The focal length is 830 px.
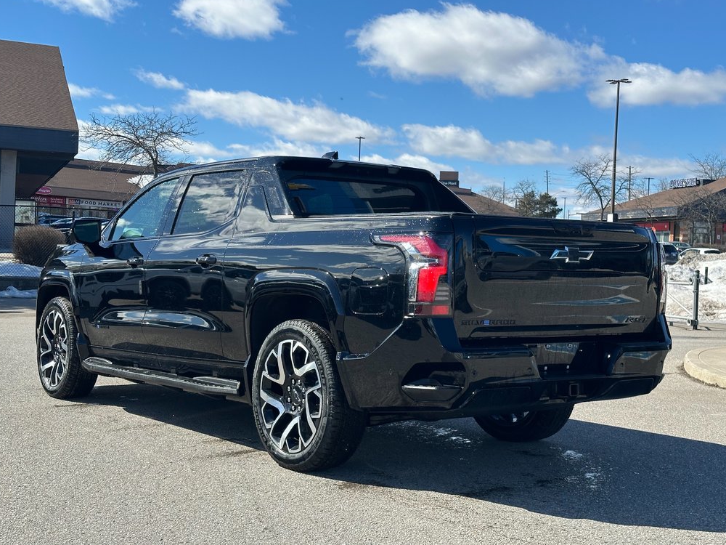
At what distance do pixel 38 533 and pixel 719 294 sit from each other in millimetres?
20932

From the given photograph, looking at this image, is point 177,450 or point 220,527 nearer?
point 220,527

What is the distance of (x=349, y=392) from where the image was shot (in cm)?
451

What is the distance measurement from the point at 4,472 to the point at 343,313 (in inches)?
86.2

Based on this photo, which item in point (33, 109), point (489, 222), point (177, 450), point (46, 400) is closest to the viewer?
point (489, 222)

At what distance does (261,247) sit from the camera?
17.2 ft

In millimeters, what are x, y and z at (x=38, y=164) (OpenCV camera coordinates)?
(-15724, -5218, 40035)

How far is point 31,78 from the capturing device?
1412 inches

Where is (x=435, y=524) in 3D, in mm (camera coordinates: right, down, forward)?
(355, 1224, 4025)

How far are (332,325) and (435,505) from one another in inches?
43.7

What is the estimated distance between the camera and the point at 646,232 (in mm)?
5212

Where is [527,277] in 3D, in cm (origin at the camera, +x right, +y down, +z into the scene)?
(90, 3, 451)

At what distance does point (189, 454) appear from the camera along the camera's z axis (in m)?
5.34

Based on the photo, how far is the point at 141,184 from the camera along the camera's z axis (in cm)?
3505

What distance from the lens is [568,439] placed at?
613 centimetres

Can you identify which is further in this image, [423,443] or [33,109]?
[33,109]

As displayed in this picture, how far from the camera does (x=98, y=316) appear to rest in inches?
261

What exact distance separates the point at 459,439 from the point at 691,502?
1.85m

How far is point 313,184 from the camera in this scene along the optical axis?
5.76 meters

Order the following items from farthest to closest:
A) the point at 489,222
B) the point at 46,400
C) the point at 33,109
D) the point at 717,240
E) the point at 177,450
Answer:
the point at 717,240
the point at 33,109
the point at 46,400
the point at 177,450
the point at 489,222

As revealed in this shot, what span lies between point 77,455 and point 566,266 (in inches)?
127

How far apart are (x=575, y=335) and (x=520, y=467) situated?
40.5 inches

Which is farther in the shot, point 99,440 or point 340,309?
point 99,440
